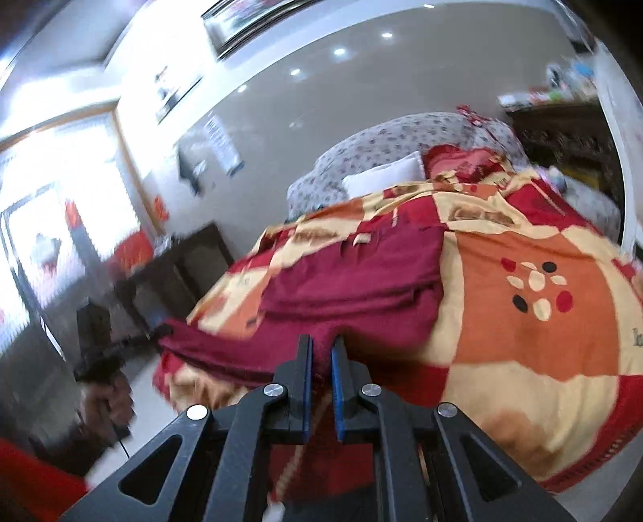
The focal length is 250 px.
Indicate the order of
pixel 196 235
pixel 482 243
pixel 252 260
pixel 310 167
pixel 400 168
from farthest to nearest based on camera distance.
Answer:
pixel 196 235 → pixel 310 167 → pixel 400 168 → pixel 252 260 → pixel 482 243

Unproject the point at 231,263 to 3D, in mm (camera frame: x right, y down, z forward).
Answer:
(-800, -134, 2224)

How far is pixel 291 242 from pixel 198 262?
1900 millimetres

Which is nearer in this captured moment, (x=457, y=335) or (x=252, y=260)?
(x=457, y=335)

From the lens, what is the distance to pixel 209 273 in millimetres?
2371

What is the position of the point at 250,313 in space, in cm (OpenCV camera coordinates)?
(-15.9, 8.7, 57.7)

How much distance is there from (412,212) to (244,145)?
152.5 cm

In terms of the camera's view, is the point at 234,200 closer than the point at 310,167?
No

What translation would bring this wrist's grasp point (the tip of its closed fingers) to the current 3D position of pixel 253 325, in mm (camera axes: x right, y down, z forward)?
(-141, 69, 401)

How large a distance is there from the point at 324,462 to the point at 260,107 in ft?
6.26

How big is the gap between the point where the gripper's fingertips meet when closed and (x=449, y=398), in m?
0.17

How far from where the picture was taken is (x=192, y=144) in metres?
1.74

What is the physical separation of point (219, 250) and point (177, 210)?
0.69 metres

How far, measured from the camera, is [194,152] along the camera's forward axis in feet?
5.84

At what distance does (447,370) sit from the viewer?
228 mm

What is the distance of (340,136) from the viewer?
1.39 meters

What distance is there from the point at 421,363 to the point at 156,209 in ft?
9.59

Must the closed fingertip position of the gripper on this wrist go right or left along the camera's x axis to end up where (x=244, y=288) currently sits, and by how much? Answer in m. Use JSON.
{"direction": "left", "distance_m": 0.211}

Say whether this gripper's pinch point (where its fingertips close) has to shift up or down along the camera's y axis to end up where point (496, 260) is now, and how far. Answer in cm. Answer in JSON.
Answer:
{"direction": "up", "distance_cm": 6.5}

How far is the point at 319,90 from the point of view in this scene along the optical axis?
1.26m

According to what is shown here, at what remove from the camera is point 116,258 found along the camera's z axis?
1.77 m

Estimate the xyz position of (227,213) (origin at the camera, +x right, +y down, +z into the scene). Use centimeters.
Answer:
(-77.4, -55.3, 198.7)

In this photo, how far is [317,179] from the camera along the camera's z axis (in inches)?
50.86

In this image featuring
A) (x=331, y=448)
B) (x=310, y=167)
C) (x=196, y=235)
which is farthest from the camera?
(x=196, y=235)

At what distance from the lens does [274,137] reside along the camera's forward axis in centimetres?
152.3

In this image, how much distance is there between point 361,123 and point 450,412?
1.61m

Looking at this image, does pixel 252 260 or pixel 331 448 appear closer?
pixel 331 448
